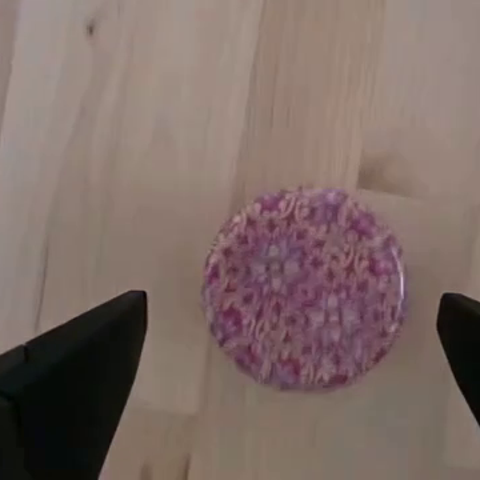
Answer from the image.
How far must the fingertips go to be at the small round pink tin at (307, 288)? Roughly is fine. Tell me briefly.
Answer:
The gap is 15 mm.
